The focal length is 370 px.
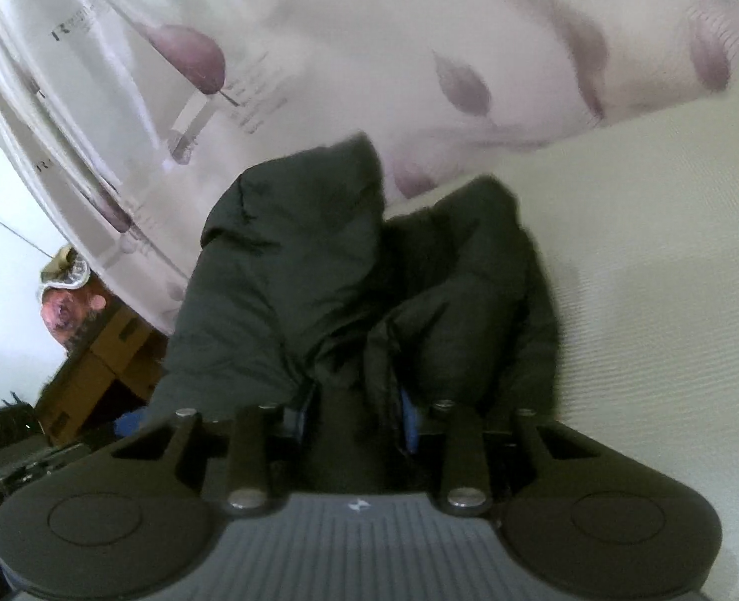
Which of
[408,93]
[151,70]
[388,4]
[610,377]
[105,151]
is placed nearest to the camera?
[610,377]

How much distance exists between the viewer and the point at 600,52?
266mm

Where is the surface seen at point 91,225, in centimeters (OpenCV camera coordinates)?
(-100.2, -28.3, 104.6)

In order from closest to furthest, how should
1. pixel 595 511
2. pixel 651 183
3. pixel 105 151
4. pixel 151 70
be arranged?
pixel 595 511
pixel 651 183
pixel 151 70
pixel 105 151

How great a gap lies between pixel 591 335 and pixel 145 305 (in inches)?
53.82

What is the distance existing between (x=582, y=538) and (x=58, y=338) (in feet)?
5.474

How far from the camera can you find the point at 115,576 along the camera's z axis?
0.031m

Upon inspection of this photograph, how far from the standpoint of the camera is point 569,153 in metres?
0.342

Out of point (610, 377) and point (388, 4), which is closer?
point (610, 377)

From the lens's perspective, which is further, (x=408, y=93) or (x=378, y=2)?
(x=408, y=93)

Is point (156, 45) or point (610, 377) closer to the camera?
point (610, 377)

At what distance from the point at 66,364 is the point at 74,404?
0.149 m

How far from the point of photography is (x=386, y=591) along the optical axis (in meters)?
0.039

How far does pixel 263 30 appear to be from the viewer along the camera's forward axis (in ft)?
1.278

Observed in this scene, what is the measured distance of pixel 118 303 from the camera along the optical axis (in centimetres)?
116.4

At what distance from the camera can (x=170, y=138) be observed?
0.623 meters

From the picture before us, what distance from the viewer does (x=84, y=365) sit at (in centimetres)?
103.5

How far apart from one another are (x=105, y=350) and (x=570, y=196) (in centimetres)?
141.9

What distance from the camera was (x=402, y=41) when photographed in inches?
14.53

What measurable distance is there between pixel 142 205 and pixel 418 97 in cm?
65.3

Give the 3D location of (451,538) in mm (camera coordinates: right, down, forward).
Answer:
(14, 38, 49)

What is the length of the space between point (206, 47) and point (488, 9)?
1.237 ft

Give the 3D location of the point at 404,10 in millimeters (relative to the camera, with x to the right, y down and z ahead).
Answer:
(46, -342, 336)
